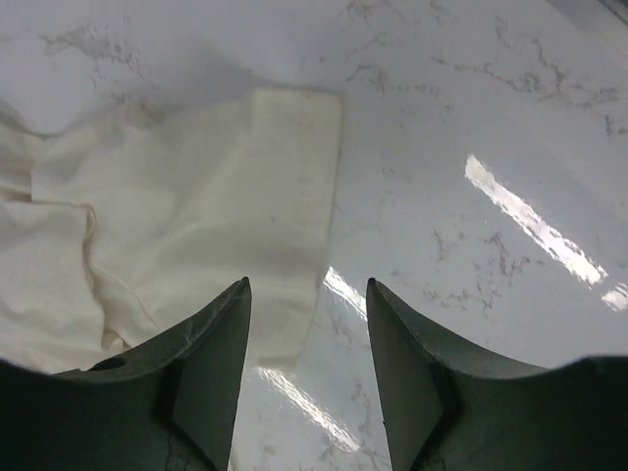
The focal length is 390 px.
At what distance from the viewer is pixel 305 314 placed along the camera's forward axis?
0.241 m

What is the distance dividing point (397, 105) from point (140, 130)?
0.156 meters

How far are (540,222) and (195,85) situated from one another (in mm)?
199

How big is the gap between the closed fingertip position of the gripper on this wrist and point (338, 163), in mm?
87

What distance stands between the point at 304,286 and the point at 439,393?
173 mm

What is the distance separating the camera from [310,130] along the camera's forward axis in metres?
0.208

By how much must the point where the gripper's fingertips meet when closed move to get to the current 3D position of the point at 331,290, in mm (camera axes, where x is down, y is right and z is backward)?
(12, 13, -82)

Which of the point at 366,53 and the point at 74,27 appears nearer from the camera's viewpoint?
the point at 366,53

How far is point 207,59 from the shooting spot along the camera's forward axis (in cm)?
21.3

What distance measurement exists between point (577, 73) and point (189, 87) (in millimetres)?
196

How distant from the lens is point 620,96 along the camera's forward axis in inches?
6.56

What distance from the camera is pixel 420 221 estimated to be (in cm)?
20.5

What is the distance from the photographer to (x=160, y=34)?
0.711ft

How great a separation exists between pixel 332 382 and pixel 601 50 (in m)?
0.225

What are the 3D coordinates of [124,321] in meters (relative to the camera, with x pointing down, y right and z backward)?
(0.060, -0.132, -0.269)

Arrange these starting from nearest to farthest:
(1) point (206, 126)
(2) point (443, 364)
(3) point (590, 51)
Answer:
1. (2) point (443, 364)
2. (3) point (590, 51)
3. (1) point (206, 126)

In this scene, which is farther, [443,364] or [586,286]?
[586,286]

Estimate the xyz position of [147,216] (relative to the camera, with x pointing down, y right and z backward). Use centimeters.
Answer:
(-1.3, -10.9, -25.4)

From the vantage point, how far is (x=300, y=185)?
0.715 feet

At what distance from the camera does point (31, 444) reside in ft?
0.126

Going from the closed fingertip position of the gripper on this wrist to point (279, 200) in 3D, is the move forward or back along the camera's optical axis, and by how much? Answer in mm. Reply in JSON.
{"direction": "forward", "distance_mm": 75}

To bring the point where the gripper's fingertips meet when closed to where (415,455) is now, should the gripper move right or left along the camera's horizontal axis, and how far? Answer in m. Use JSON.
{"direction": "right", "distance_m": 0.023}

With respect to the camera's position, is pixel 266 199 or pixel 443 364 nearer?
pixel 443 364

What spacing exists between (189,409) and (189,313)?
20.1 centimetres

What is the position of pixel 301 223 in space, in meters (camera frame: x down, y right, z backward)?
(-0.008, -0.006, -0.224)

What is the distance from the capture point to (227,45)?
0.682ft

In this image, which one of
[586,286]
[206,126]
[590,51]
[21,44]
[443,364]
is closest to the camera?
[443,364]
